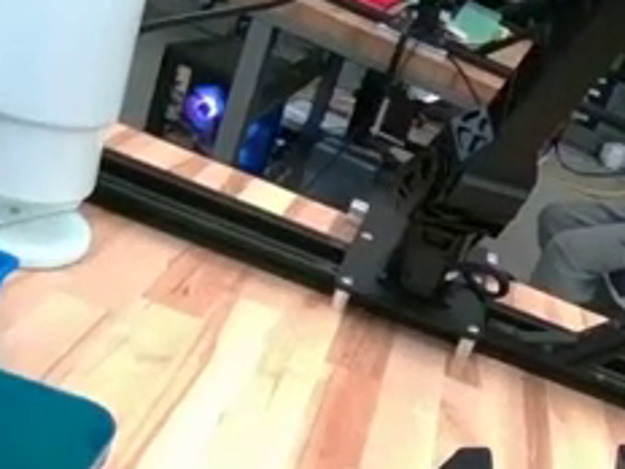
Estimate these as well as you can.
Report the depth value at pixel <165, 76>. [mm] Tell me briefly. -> 2648 mm, roughly.
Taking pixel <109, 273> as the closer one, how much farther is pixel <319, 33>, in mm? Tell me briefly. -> Pixel <319, 33> is 1273 mm farther back.
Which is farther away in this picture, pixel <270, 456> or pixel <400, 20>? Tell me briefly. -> Pixel <400, 20> is the more distant one.
